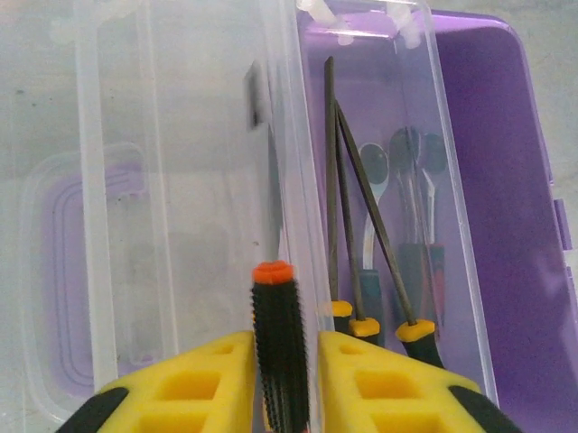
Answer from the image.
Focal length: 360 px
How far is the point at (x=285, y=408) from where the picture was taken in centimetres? 8.7
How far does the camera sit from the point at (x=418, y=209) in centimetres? 25.5
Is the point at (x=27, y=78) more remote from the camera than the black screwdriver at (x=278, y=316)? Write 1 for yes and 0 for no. 1
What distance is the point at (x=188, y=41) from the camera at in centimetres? 23.4
